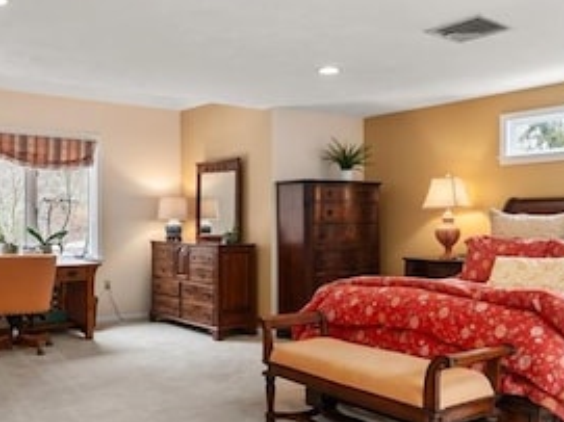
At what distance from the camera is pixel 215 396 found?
405 centimetres

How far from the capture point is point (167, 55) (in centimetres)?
435

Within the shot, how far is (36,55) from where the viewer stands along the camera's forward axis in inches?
172

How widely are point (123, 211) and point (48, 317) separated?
143cm

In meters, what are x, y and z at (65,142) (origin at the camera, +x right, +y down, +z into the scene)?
(-2.22, -0.70, 6.45)

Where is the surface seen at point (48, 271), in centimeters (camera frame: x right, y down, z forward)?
(-194, 50, 521)

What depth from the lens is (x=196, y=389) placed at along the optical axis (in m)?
4.19

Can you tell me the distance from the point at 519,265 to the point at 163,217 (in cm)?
389

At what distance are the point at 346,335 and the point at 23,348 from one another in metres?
3.11

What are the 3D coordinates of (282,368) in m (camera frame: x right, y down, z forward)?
(0.00, 0.85, 3.41)

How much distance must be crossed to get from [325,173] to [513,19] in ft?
10.6

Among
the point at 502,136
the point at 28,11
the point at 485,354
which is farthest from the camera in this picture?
the point at 502,136

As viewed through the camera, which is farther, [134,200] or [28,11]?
[134,200]

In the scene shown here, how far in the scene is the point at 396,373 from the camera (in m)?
2.86

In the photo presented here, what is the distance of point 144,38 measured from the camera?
13.0ft

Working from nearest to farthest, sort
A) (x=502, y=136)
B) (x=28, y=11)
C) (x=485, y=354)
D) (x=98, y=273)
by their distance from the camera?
1. (x=485, y=354)
2. (x=28, y=11)
3. (x=502, y=136)
4. (x=98, y=273)

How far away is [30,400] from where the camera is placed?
3900 millimetres

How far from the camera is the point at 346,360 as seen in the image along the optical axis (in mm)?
3113

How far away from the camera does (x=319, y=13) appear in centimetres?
348

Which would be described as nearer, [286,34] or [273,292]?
[286,34]

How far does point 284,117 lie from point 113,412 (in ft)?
11.5

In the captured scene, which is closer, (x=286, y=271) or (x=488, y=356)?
(x=488, y=356)

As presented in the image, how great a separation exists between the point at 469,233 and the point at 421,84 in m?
1.49
